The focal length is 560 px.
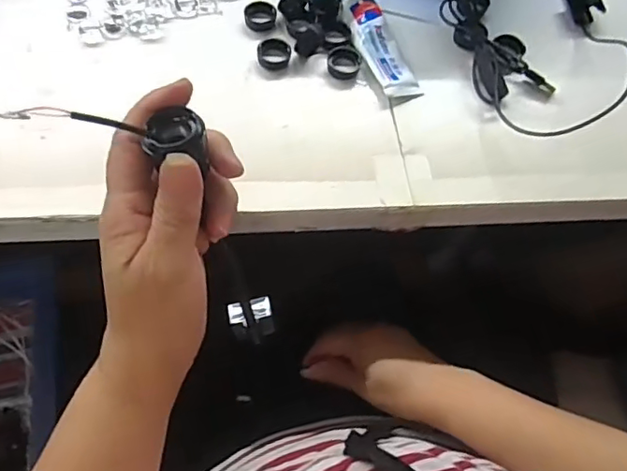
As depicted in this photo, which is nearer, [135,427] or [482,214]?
[135,427]

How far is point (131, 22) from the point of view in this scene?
1.537 ft

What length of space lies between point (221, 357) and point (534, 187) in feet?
1.097

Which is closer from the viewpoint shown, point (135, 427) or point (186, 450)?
point (135, 427)

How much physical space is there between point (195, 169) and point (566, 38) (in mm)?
434

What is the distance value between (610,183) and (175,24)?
0.428m

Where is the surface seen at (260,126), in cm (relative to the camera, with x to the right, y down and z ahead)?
(-4.5, -9.1, 45.3)

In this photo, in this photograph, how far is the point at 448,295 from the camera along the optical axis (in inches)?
46.65

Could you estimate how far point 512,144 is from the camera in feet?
1.529

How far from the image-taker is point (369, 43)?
1.580 ft

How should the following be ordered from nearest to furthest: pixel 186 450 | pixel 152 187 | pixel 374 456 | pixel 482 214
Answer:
pixel 152 187 → pixel 374 456 → pixel 482 214 → pixel 186 450

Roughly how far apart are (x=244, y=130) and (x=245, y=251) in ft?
0.565

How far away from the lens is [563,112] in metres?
0.486

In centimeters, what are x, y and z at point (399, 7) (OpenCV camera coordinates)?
(7.9, -21.7, 52.4)

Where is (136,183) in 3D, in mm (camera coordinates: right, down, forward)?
(-80, -24, 244)

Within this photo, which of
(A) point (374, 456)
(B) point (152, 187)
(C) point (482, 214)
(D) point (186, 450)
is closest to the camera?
(B) point (152, 187)

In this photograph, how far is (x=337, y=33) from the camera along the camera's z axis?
488mm

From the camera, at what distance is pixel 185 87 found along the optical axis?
247 mm

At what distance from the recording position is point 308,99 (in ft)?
1.534

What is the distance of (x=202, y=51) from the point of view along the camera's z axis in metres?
0.470

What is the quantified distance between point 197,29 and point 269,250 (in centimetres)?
23.5

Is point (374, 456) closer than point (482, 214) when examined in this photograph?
Yes

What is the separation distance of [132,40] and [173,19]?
1.67 inches
